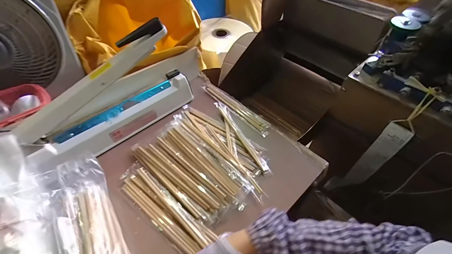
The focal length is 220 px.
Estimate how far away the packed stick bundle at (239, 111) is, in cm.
68.0
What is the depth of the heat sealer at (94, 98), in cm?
52.5
